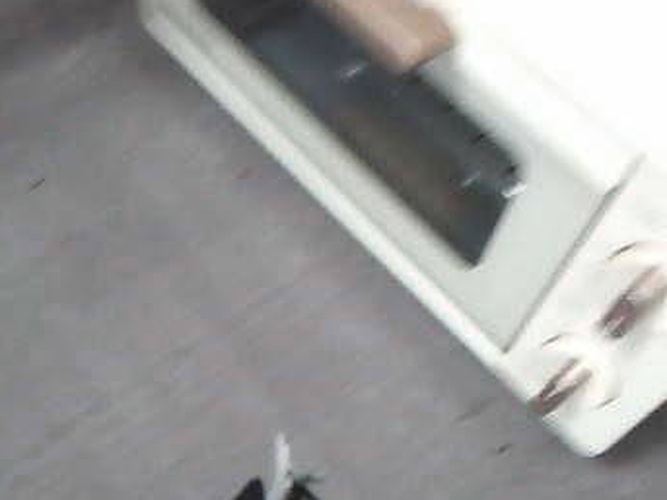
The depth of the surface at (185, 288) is 478 millimeters.
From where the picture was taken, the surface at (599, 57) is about 312 millimeters away.
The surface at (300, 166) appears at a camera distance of 494 millimeters.
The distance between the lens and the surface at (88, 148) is 519 millimeters.
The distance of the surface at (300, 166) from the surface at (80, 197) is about 128 millimeters.
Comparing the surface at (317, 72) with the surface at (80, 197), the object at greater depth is the surface at (80, 197).
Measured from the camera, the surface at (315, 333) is 474 millimeters away.
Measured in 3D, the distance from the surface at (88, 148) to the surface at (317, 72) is 166 millimeters.
